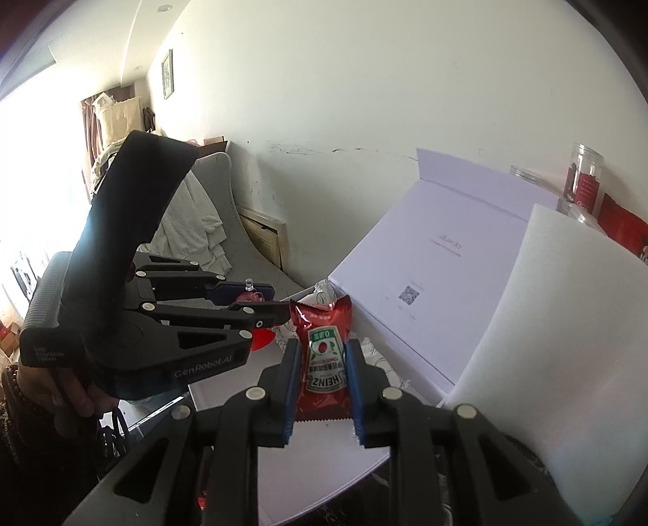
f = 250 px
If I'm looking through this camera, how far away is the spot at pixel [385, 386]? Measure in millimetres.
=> about 83 millimetres
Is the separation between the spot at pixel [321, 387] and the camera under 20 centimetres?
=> yes
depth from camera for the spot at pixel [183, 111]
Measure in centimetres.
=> about 112.3 centimetres
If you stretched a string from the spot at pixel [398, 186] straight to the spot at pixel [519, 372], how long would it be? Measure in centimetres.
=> about 43.9 centimetres
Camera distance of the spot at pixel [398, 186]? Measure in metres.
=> about 0.486 metres
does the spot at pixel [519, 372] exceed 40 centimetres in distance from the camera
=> no
